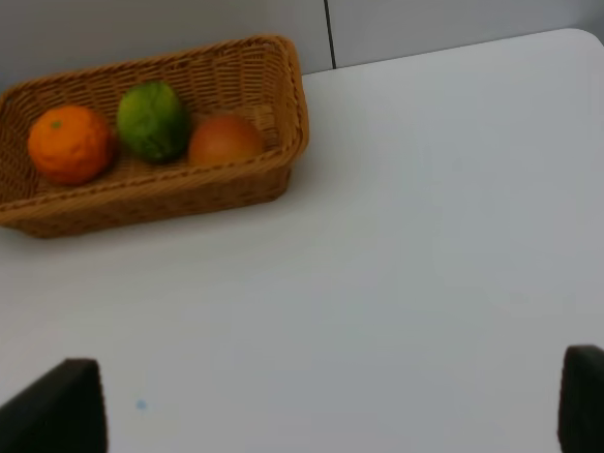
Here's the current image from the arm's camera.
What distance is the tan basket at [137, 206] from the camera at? The camera is 0.524 m from the tan basket at [137, 206].
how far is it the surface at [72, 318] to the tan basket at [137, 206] Straight line: 0.102 m.
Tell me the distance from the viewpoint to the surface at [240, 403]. The depth is 0.422 m.
